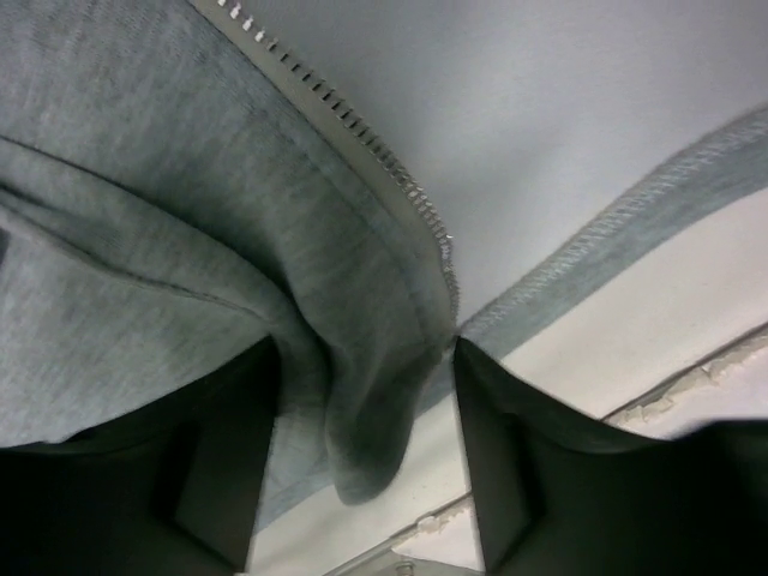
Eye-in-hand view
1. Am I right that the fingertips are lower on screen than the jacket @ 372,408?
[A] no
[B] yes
A
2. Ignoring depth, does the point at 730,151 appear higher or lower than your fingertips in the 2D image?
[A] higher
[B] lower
A
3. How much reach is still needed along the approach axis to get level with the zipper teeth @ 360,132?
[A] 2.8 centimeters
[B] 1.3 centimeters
B
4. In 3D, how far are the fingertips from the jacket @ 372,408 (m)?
0.019 meters
